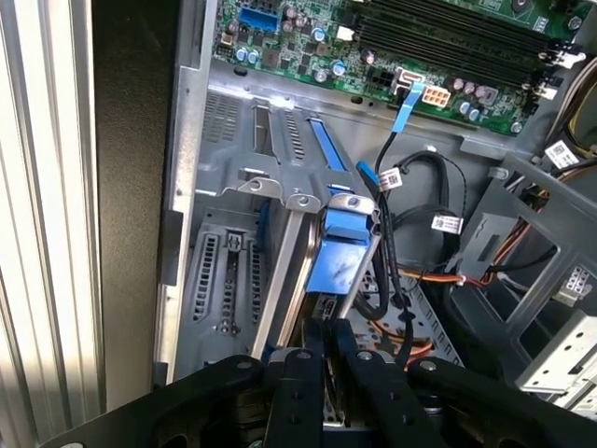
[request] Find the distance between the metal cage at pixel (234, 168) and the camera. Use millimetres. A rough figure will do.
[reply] roughly 144mm
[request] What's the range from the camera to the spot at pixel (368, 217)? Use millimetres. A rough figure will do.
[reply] roughly 143mm
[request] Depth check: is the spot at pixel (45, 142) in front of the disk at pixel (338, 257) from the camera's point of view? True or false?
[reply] false
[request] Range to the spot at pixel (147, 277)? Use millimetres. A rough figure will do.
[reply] roughly 126mm
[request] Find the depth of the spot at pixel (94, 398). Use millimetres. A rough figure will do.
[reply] roughly 428mm
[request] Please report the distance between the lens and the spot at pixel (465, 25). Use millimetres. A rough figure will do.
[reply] roughly 235mm
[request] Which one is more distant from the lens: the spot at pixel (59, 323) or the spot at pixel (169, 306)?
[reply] the spot at pixel (59, 323)
